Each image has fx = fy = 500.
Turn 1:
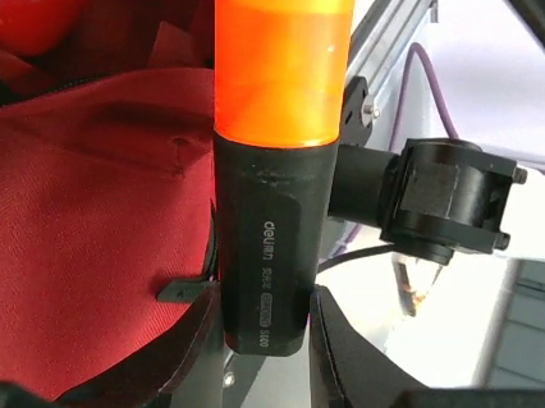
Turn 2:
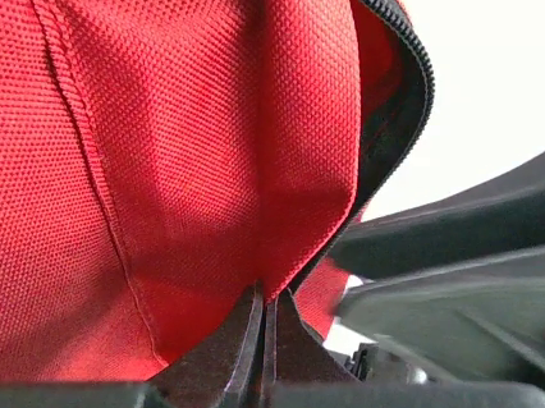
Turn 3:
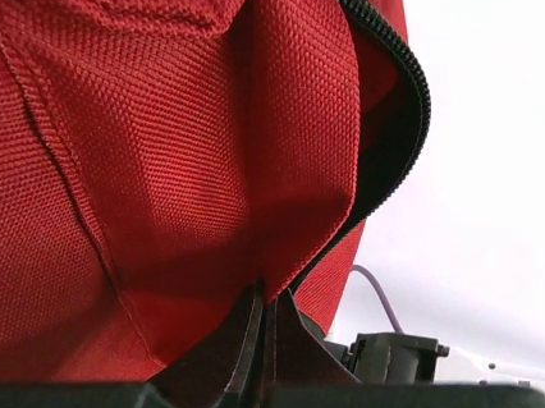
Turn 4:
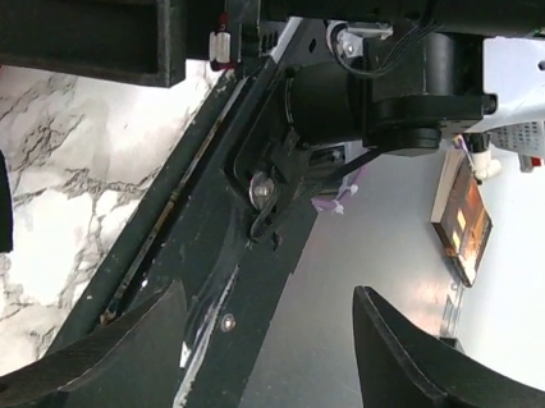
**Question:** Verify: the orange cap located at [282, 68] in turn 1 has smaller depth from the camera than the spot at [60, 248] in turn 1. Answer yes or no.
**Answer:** Yes

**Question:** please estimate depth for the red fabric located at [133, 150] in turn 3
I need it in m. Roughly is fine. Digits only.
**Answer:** 0.09

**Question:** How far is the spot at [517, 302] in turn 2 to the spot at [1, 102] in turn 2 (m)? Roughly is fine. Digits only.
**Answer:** 0.14

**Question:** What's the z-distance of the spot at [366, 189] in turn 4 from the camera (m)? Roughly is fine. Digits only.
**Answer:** 0.53

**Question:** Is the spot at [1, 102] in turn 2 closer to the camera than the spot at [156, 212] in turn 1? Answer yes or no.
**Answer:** Yes

